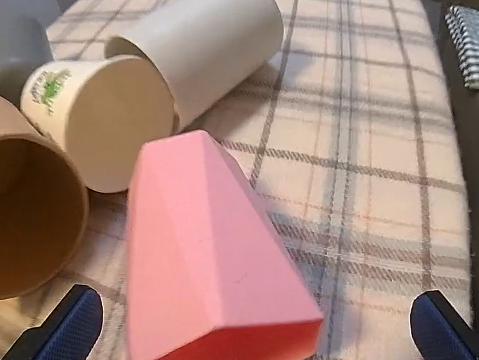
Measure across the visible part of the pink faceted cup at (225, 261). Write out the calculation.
Actual size ≈ 5.5 cm
Edge pixels: (127, 263), (293, 261)
Size in pixels = √((293 − 127)² + (263 − 261)²) = 166 px
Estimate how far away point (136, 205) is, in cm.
13.5
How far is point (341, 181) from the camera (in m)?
0.20
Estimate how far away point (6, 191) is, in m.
0.20
